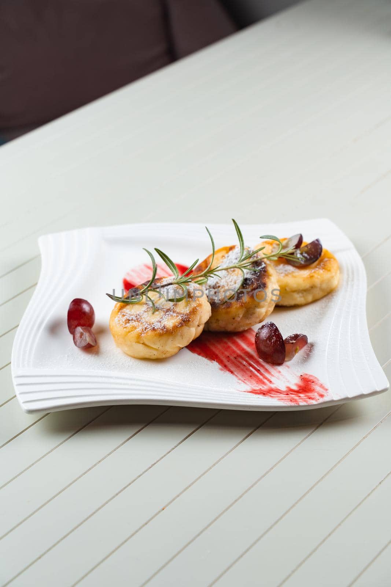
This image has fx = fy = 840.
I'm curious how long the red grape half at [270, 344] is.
Roughly 2.8 centimeters.
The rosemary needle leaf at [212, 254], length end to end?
Roughly 3.2 centimeters.
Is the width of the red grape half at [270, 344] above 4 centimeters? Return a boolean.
False
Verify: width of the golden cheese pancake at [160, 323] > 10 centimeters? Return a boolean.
False
